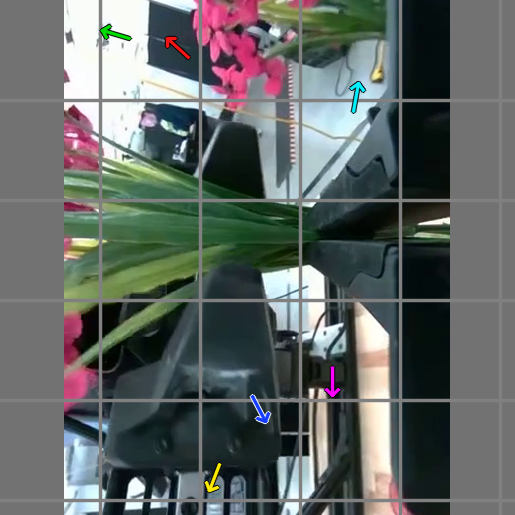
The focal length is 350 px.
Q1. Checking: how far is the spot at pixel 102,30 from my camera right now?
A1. 418.8 cm

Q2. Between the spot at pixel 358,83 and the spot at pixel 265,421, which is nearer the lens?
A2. The spot at pixel 265,421

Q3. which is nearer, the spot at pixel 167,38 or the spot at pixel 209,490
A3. The spot at pixel 209,490

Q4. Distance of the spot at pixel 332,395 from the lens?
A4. 61.2 cm

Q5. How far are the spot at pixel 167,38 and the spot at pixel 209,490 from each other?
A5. 510.6 cm

